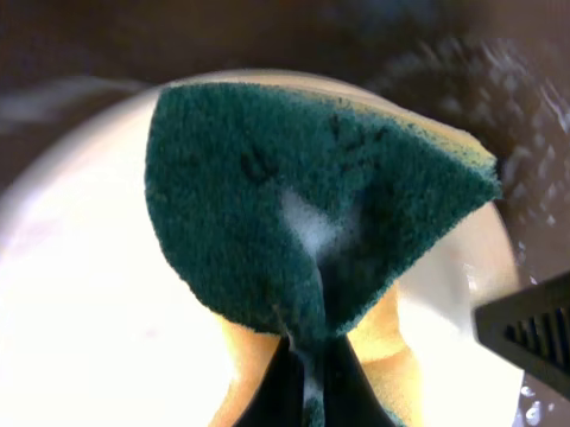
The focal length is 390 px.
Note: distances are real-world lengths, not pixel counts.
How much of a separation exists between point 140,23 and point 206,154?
0.09 meters

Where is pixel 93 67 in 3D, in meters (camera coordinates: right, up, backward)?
(-0.066, 0.051, -0.139)

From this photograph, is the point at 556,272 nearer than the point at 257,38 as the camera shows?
No

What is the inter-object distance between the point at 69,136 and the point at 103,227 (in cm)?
3.3

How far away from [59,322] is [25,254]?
25mm

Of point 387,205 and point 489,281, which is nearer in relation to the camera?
point 387,205

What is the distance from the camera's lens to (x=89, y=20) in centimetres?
13.8

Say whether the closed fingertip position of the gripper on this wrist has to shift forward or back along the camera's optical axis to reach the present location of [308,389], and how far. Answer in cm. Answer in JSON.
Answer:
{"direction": "back", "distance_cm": 2.9}

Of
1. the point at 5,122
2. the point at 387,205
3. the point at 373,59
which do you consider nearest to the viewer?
the point at 387,205

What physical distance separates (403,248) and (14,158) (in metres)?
0.13

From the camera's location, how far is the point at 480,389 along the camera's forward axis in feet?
0.55

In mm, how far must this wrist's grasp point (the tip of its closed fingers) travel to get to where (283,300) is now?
18

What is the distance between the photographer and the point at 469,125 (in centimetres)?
17.1

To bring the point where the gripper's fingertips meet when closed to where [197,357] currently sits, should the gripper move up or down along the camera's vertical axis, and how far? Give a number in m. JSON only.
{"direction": "down", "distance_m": 0.020}

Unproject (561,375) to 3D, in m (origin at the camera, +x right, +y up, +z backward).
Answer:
(0.096, -0.056, -0.125)

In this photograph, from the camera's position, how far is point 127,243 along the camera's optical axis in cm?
14.1

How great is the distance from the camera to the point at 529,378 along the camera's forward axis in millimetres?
177

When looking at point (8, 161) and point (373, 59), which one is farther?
point (373, 59)

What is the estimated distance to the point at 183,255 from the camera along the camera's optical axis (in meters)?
0.09

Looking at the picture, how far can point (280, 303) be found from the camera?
0.284ft

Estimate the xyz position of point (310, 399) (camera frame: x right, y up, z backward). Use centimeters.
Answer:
(0.4, -3.1, -6.5)

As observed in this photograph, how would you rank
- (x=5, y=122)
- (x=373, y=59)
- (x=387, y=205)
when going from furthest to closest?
(x=373, y=59), (x=5, y=122), (x=387, y=205)

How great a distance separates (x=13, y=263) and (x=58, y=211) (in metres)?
0.02

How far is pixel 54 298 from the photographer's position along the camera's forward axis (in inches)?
5.36

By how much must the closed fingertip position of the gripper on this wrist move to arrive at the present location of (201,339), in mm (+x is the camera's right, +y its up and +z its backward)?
(-38, -13, -51)

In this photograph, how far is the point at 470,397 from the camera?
0.548ft

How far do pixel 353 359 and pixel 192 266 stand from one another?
4.2 centimetres
